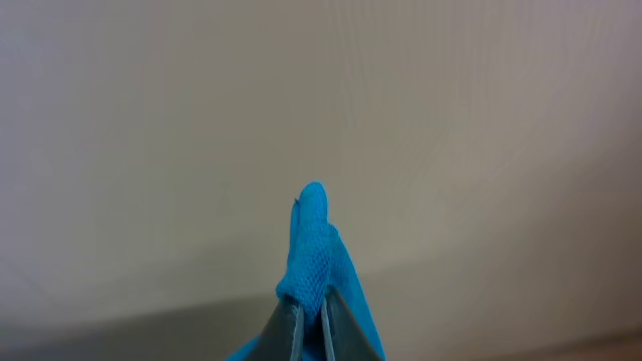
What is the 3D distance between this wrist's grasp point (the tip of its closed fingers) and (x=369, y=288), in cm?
30.8

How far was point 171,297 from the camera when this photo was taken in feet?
1.17

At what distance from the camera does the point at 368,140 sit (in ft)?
0.87

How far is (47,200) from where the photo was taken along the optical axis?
269 millimetres

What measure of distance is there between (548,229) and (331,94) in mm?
290

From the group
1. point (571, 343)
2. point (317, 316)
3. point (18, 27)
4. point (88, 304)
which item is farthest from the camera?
point (571, 343)

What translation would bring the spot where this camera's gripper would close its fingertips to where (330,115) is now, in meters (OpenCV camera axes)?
(0.010, -0.084, 0.154)

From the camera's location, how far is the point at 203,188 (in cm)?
27.6

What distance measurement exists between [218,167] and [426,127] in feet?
0.57

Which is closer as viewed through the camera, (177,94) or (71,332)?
(177,94)

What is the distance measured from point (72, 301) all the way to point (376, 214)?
338 mm

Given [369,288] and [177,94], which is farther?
[369,288]

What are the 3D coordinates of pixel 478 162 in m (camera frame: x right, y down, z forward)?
(0.144, -0.015, 0.289)

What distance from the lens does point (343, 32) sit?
216 millimetres

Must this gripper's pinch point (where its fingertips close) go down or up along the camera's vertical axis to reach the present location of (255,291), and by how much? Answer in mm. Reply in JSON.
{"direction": "down", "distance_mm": 90}

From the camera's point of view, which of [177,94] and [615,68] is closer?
[177,94]

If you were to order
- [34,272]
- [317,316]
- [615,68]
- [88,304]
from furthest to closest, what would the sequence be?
[88,304], [34,272], [615,68], [317,316]

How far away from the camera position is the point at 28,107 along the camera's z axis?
0.734 feet

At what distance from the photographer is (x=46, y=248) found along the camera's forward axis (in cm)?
30.1

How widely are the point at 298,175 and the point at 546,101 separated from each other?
0.691 feet

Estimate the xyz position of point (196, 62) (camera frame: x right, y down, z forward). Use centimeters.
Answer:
(-8.1, -7.9, 21.7)

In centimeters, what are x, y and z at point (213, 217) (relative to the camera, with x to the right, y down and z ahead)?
(-9.5, 3.4, 29.6)

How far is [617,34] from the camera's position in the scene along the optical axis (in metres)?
0.23

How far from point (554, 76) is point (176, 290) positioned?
1.328 feet

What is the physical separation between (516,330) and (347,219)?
1.189ft

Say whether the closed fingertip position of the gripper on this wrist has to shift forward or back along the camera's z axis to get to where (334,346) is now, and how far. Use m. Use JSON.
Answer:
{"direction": "back", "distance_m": 0.036}

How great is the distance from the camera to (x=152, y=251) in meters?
0.31
